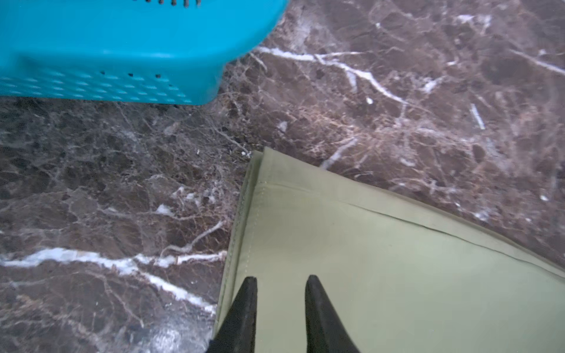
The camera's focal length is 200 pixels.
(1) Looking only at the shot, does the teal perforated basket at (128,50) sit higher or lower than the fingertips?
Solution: higher
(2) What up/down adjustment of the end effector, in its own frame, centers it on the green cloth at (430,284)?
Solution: 6.4 cm down
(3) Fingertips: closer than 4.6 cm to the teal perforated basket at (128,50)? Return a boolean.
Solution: false
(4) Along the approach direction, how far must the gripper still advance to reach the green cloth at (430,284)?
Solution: 4.8 cm
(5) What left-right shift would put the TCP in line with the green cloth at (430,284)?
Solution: 12.9 cm to the right
